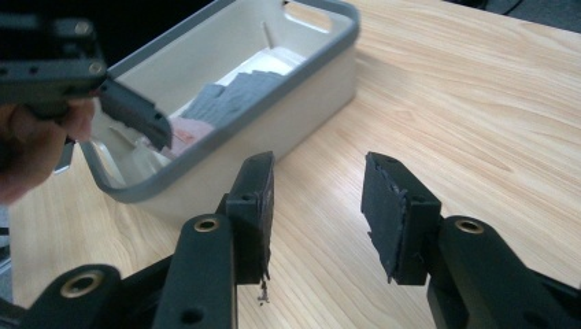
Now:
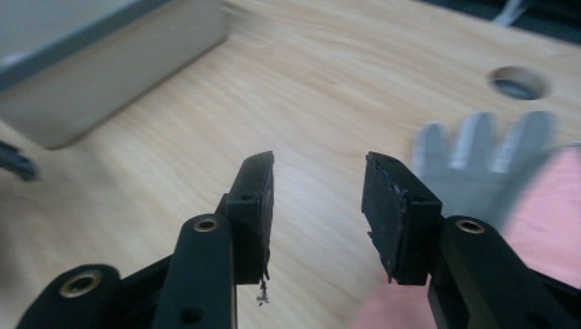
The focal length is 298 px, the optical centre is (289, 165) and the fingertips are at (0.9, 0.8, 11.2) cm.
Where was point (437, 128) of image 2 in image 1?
out of view
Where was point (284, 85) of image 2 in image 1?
[440, 168]
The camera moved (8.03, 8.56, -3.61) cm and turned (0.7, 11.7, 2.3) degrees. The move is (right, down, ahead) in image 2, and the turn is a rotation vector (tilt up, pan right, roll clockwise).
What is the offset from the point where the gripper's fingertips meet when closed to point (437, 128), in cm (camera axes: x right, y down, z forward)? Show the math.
Same point in image 1: out of view, so can't triangulate
Depth ≈ 23.3 cm
Right of the camera = (x − centre x) × depth / focal length = (437 − 289) × 23.3 / 298 = 11.6 cm
Down from the camera = (y − centre y) × depth / focal length = (128 − 165) × 23.3 / 298 = -2.9 cm
Offset = (right, down, depth) − fingertips = (11.6, -2.9, 23.3) − (0.9, 0.8, 11.2) = (10.7, -3.7, 12.1) cm
Between the fingers? no
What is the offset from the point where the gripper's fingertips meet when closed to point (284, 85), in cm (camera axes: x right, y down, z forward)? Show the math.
Same point in image 1: (440, 168)
Lens distortion: small
Without the rotation = (440, 168) rotated by (-0.7, -11.7, -2.3) degrees = (370, 167)
Disparity in x = 370 − 284 = 86 px
Pixels from centre = 370 − 289 = 81 px
Depth = (focal length × move right − pixels from centre × move ahead) / disparity = (298 × 8.03 − 81 × (-3.61)) / 86 = (2392.94 − (-292.41)) / 86 = 2685.35 / 86 = 31.2 cm
Right of the camera = (x − centre x) × depth / focal length = (284 − 289) × 31.2 / 298 = -0.5 cm
Down from the camera = (y − centre y) × depth / focal length = (85 − 165) × 31.2 / 298 = -8.4 cm
Offset = (right, down, depth) − fingertips = (-0.5, -8.4, 31.2) − (0.9, 0.8, 11.2) = (-1.4, -9.2, 20.0) cm
Between the fingers? no
